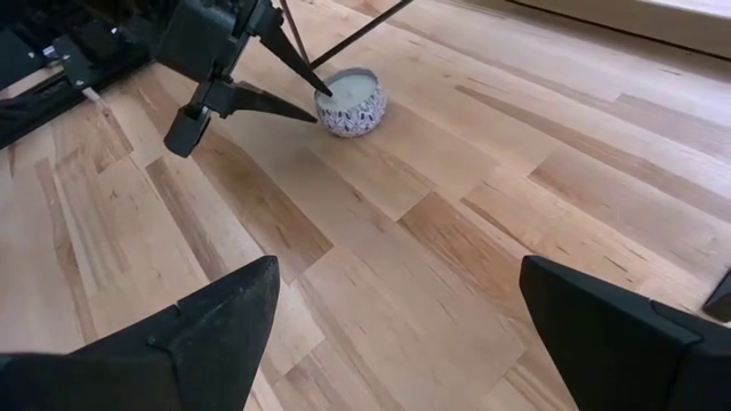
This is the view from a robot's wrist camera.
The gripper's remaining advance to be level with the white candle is twenty-five centimetres.
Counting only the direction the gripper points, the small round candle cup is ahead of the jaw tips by twenty-two centimetres.
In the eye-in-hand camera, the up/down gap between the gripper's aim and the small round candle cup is two centimetres up.
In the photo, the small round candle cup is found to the left of the gripper.
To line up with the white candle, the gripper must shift left.
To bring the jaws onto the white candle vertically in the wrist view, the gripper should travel four centimetres up.
